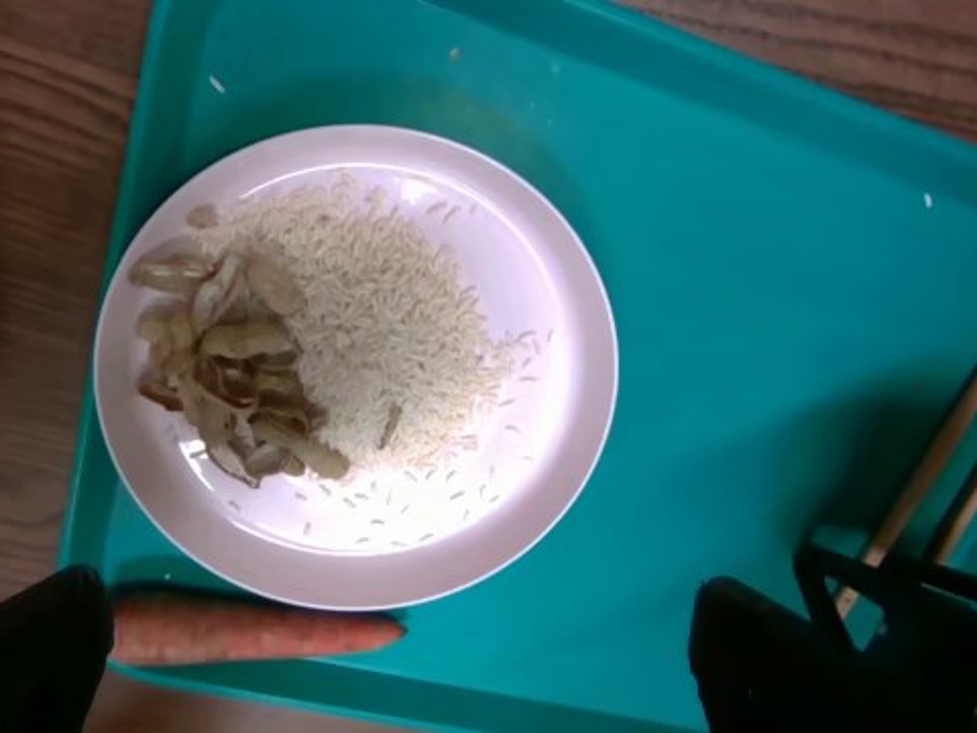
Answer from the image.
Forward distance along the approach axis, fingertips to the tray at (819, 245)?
Still 7 inches.
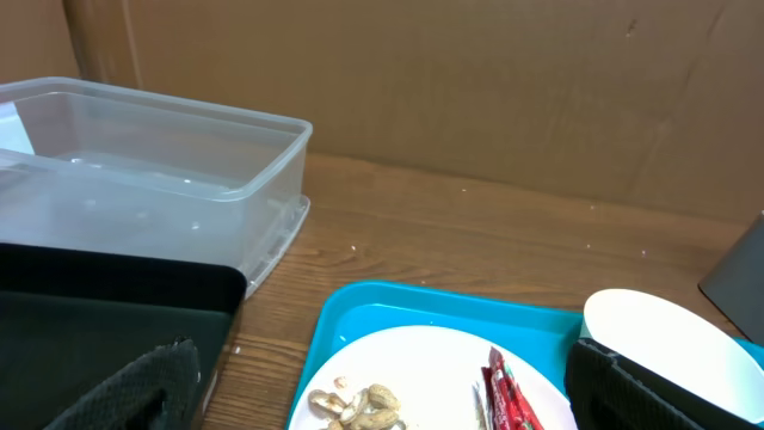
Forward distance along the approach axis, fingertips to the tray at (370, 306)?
Still 8 inches.
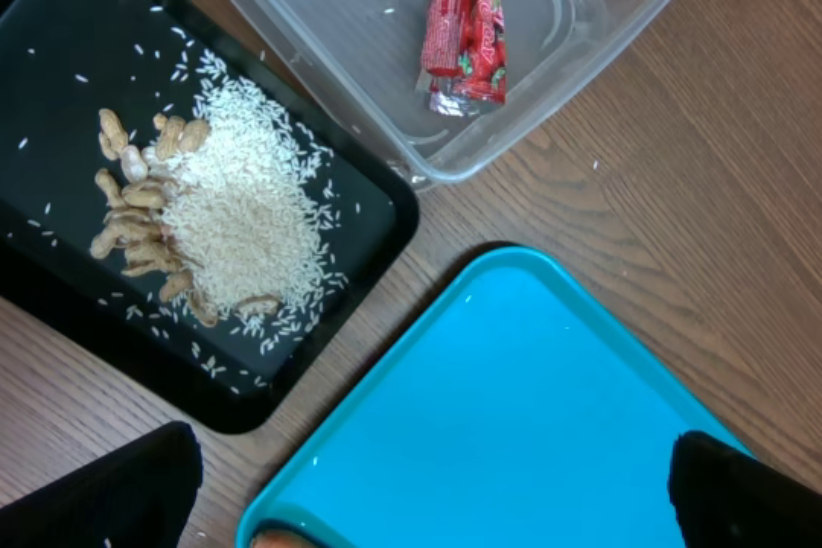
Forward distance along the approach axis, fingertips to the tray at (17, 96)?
Still 9 inches.
